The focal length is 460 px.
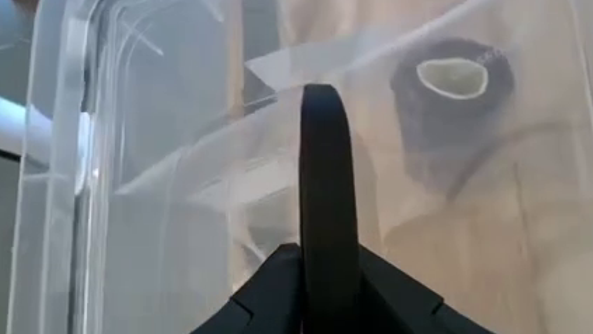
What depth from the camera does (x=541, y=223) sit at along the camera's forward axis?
9.73 inches

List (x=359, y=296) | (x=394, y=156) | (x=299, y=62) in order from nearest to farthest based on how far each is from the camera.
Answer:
(x=359, y=296) < (x=394, y=156) < (x=299, y=62)

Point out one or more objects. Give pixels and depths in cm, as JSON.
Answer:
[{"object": "bandage", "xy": [453, 110], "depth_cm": 28.1}]

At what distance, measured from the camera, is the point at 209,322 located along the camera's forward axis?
0.216 feet

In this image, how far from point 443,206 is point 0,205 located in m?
1.88

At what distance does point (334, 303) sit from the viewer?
0.271 ft

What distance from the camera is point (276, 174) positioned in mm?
317

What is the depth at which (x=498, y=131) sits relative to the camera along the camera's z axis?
26.8cm

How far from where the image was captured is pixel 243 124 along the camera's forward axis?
339 millimetres

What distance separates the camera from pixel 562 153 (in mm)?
252

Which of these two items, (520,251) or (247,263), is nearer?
(520,251)

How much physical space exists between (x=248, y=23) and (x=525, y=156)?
0.22m

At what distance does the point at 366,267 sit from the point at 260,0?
0.31m

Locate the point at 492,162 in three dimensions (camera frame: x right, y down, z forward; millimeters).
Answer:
(111, -2, 264)

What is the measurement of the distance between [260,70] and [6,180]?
176.2 cm

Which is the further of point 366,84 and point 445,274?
point 366,84

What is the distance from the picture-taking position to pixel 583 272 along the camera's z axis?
234 mm

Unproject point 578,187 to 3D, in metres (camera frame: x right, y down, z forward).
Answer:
(0.147, 0.011, 0.245)
